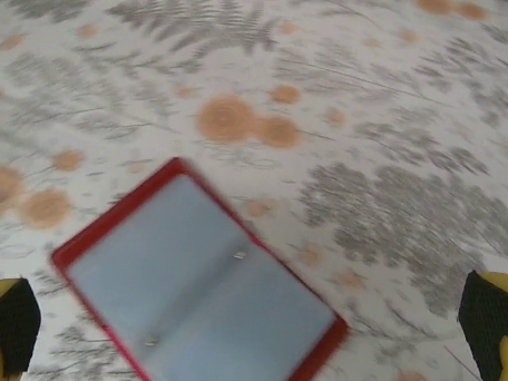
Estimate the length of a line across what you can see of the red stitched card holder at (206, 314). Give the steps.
Actual span ~ 10.1 cm
Edge pixels: (132, 364), (272, 254)
Span in pixels = sqrt((272 - 132)**2 + (364 - 254)**2) = 178 px
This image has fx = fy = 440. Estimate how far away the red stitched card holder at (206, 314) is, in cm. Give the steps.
Distance from the camera = focal length * actual span / span in pixels = 440 * 10.1 / 178 = 25.0 cm
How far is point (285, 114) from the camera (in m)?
0.349
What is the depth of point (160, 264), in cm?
26.4
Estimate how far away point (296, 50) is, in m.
0.391
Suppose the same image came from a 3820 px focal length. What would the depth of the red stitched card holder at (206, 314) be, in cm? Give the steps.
Distance from the camera = focal length * actual span / span in pixels = 3820 * 10.1 / 178 = 216.8 cm
